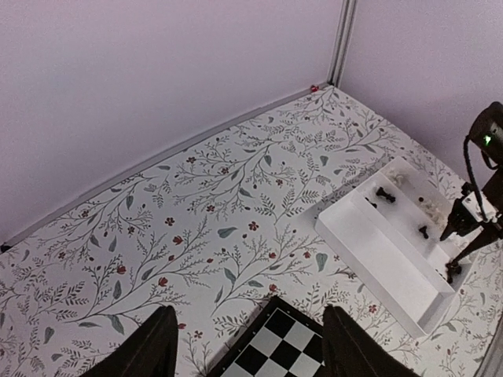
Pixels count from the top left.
**What is the projected distance from the fingertips to the white compartmented tray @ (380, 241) along the approach direction?**
Approx. 27.7 centimetres.

**The white compartmented tray: left or right of the hand?**
Right.

